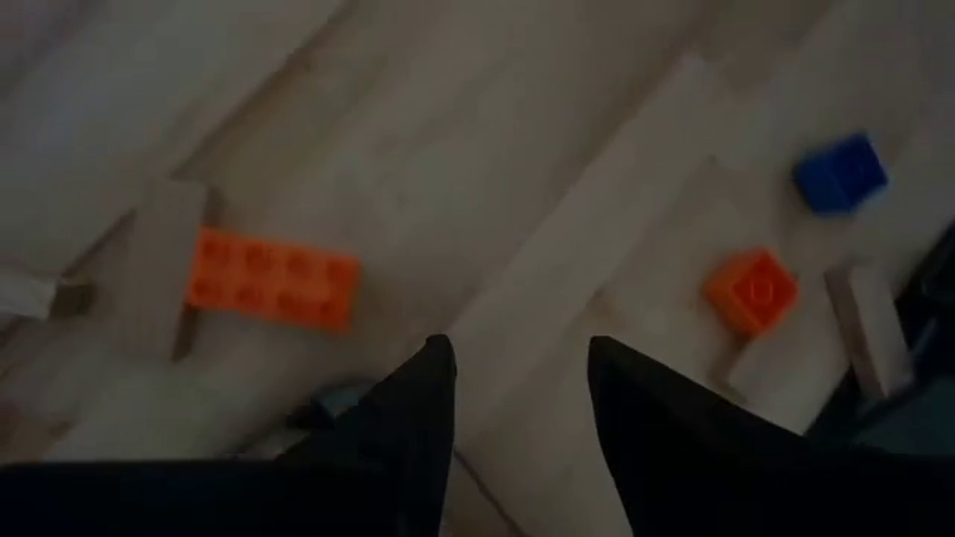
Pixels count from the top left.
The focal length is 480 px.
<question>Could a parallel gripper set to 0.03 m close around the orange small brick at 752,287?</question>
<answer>No.</answer>
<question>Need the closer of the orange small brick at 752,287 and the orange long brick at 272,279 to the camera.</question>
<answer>orange long brick</answer>
